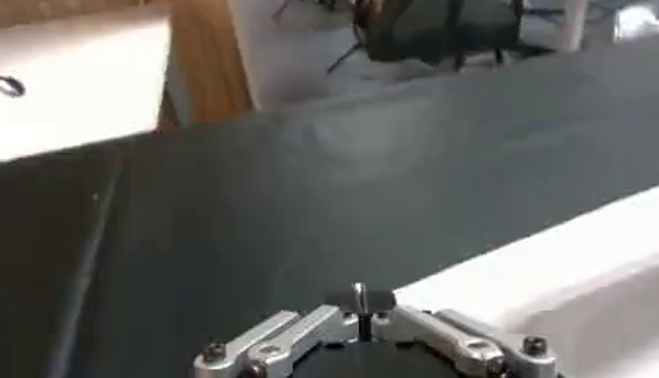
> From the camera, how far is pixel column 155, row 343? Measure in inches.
14.1 in.
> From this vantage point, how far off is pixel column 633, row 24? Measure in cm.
193.7 cm.
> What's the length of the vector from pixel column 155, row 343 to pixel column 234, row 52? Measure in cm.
80.5 cm.
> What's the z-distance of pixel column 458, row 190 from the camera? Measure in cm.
44.4 cm.
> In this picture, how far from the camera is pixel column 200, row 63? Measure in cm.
112.7 cm.
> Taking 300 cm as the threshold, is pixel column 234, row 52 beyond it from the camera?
No.
